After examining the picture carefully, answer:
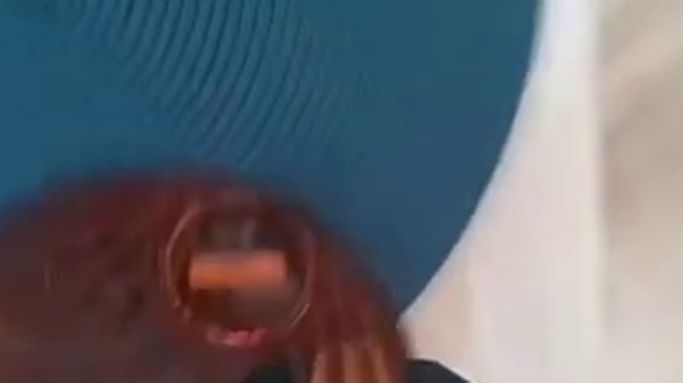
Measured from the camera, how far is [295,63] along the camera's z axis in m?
0.30

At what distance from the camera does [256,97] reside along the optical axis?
298 millimetres

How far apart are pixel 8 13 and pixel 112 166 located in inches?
2.69

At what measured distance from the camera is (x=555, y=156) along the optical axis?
304 mm

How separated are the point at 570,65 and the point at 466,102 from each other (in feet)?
0.13

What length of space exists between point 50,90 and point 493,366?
19.7cm

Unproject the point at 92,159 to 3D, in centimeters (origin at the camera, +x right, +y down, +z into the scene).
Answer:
(-9.4, -1.2, 29.5)

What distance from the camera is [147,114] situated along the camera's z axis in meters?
0.30

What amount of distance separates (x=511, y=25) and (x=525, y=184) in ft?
0.19

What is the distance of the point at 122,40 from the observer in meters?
0.30

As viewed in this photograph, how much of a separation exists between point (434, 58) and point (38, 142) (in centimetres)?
15.0

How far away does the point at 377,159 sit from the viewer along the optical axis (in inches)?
11.83

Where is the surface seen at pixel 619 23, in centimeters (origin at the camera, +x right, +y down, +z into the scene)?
(9.9, -6.0, 30.4)

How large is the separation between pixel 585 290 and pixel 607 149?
5.3 cm

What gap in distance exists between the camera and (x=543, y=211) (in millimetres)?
304

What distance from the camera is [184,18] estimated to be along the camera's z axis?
0.30m

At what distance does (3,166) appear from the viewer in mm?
294

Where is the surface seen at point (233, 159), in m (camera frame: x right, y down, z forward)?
(-0.041, -0.012, 0.298)
